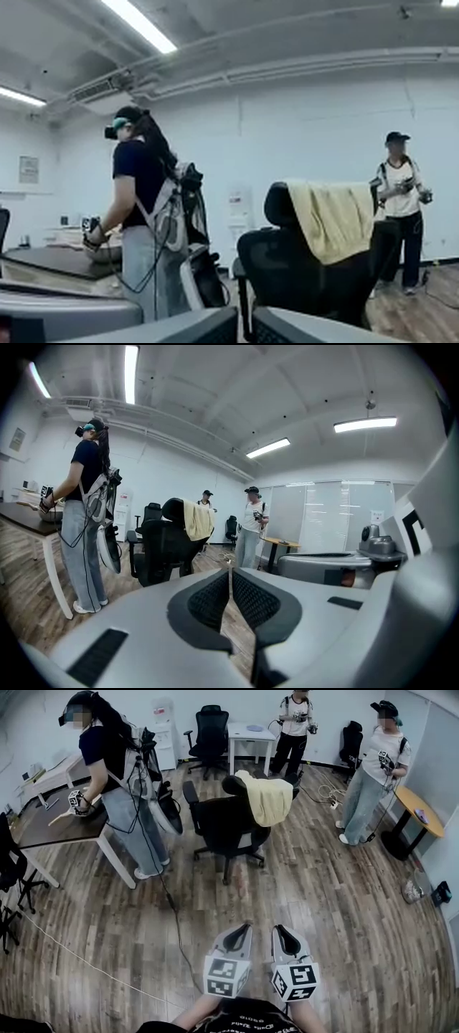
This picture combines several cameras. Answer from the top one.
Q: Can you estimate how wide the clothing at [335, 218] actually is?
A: 0.176m
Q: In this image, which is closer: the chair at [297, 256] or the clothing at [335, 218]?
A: the clothing
